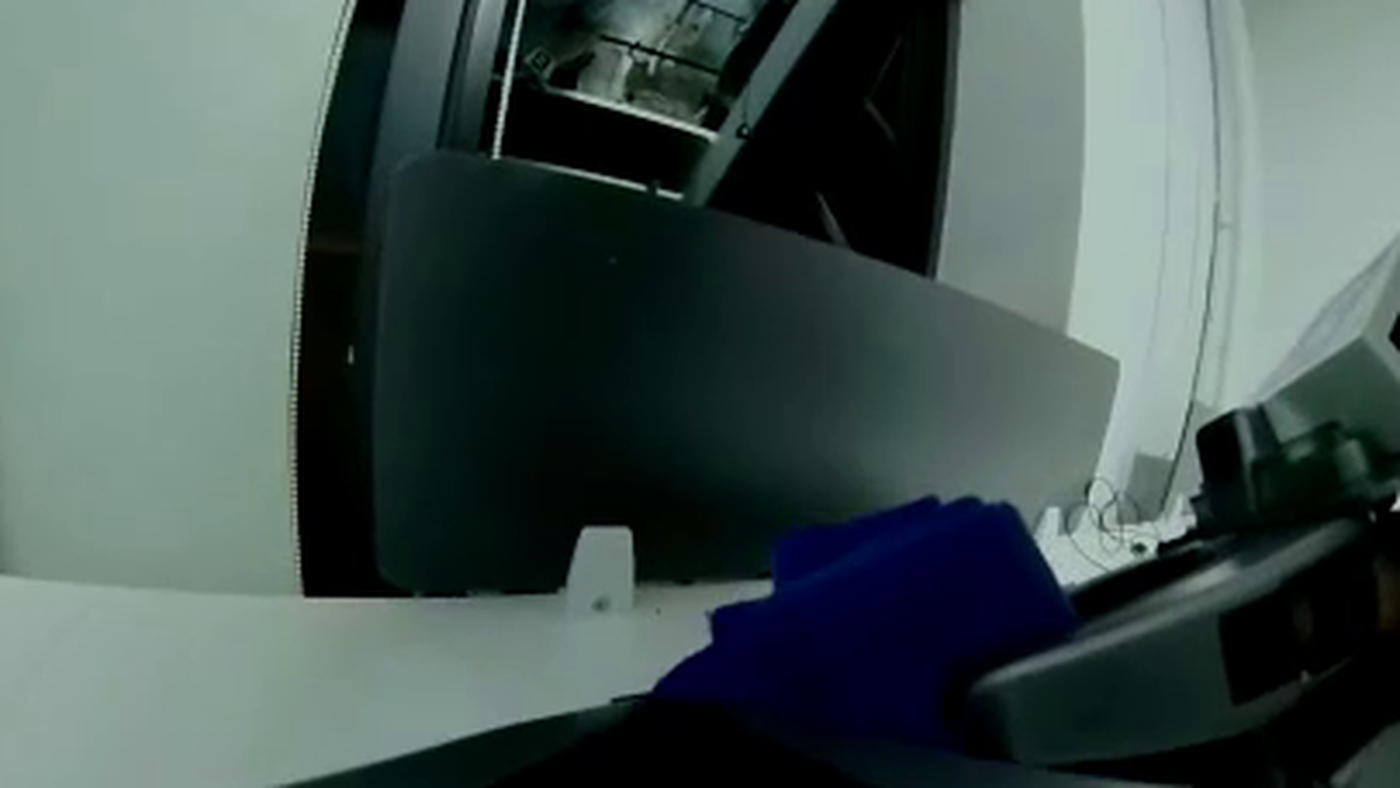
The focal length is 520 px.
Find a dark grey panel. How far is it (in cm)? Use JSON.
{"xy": [720, 402], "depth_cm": 32.2}
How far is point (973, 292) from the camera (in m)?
0.74
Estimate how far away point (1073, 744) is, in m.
0.09
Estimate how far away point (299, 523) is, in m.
0.40
